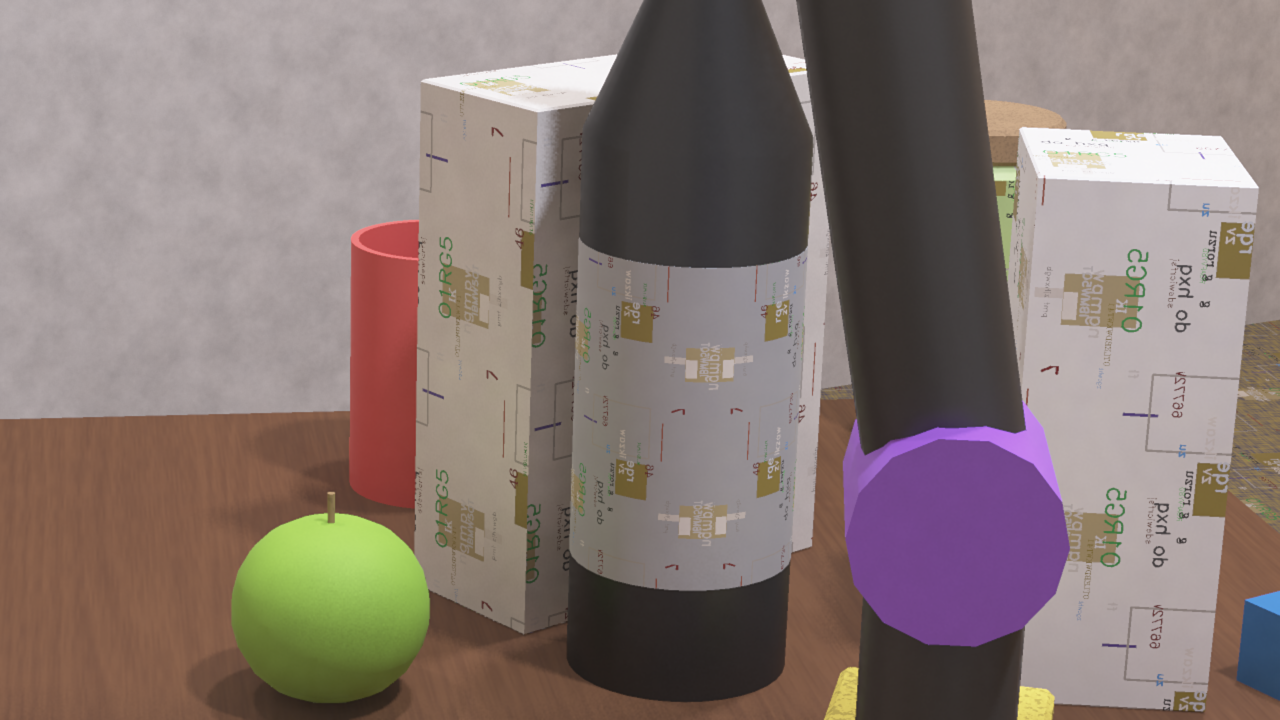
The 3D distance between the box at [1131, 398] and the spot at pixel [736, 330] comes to 13.1cm.
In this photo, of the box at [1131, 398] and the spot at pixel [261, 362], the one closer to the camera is the box at [1131, 398].
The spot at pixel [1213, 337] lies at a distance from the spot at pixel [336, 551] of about 29.1cm.
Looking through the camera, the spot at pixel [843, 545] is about 107.1cm away.
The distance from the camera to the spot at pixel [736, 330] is 88.7cm.
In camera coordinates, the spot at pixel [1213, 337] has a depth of 89.0cm.
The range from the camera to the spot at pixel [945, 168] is 64.6cm.
